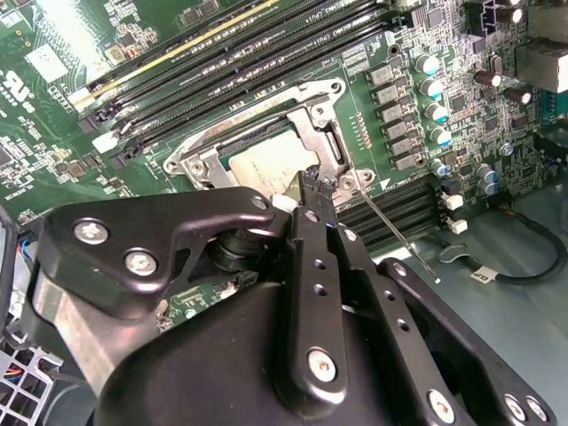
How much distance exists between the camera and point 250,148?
18.0 cm

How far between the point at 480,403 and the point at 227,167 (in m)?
0.144

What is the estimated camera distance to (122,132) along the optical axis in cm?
16.4

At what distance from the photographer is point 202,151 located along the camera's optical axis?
0.179 meters

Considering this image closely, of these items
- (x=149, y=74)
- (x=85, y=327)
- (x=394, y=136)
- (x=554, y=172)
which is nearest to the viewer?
(x=85, y=327)

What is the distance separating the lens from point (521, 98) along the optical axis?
0.584 ft

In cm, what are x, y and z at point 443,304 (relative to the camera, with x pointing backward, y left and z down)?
(-11.0, -5.0, 3.0)

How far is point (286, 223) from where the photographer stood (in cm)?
12.2

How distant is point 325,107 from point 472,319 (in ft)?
0.446

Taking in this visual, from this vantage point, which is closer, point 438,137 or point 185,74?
point 185,74

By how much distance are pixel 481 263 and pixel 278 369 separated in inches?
7.27

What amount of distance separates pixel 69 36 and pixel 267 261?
0.131m

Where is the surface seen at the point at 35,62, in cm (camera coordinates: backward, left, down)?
(-15.4, 10.9, -6.5)

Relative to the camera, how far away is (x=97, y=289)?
0.228ft

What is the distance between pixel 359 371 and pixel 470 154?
174 mm

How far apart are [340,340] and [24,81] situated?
0.176m

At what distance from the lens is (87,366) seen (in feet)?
0.218

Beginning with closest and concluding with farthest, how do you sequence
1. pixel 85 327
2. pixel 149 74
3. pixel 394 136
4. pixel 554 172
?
pixel 85 327 → pixel 149 74 → pixel 394 136 → pixel 554 172

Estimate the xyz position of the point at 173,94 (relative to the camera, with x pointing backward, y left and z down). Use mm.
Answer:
(-165, 52, -55)

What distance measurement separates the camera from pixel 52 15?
145mm

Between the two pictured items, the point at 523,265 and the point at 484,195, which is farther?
the point at 484,195

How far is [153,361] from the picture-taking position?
6.0 centimetres

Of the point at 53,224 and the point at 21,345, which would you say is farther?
the point at 21,345
